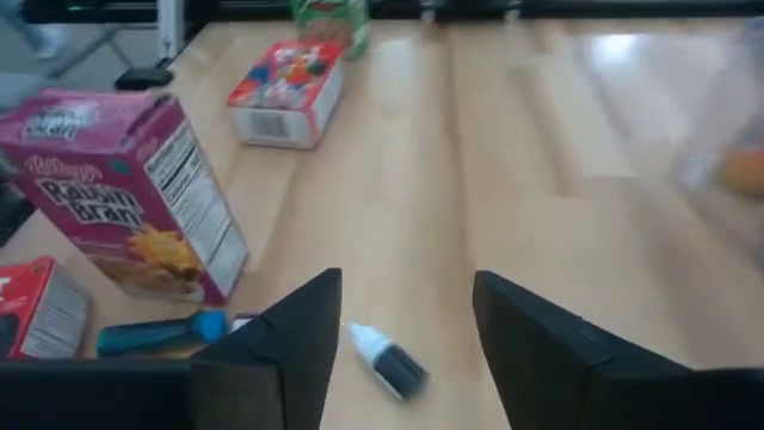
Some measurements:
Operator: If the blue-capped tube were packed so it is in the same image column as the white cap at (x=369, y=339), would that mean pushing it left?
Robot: no
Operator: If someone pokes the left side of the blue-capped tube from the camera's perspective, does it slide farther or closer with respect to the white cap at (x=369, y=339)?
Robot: closer
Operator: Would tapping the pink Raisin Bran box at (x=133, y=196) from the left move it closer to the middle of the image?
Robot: yes
